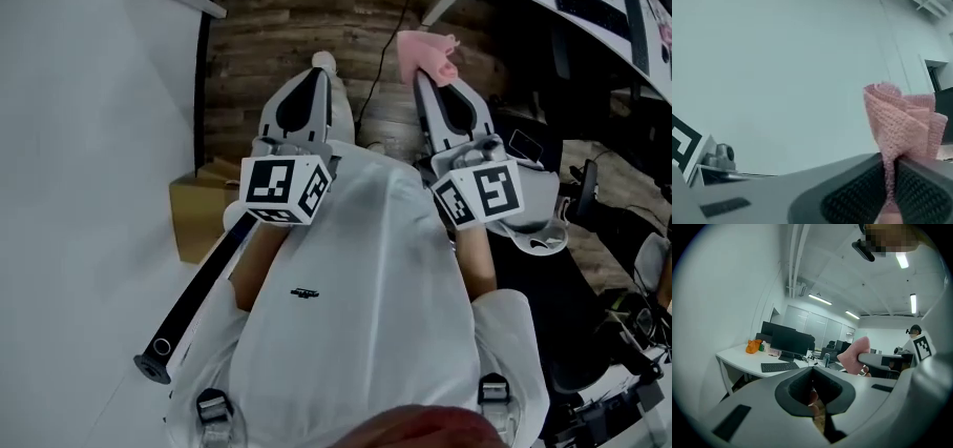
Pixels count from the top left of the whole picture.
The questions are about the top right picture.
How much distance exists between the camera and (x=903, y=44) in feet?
5.671

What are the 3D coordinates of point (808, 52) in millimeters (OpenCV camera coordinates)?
(-53, -459, 1242)

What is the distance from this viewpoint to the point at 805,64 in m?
1.218

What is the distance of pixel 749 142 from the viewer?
1020mm

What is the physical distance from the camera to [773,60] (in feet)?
3.744

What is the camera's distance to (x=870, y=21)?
1574 millimetres

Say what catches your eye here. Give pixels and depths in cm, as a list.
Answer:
- cloth (903, 122): 8.5 cm

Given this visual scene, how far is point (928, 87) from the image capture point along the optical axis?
5.748 ft

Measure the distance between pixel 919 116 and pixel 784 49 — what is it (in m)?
1.219

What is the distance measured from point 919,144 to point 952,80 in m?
3.475

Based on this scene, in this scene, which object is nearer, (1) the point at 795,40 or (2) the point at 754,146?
(2) the point at 754,146

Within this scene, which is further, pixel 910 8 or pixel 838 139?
pixel 910 8

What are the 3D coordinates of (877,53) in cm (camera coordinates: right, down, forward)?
(66.5, -62.8, 151.5)

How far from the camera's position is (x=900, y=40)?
1.714 metres

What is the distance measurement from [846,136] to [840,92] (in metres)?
0.348

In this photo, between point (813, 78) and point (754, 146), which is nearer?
point (754, 146)

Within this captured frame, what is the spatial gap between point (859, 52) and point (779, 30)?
0.750 meters

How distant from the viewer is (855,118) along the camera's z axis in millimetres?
1284
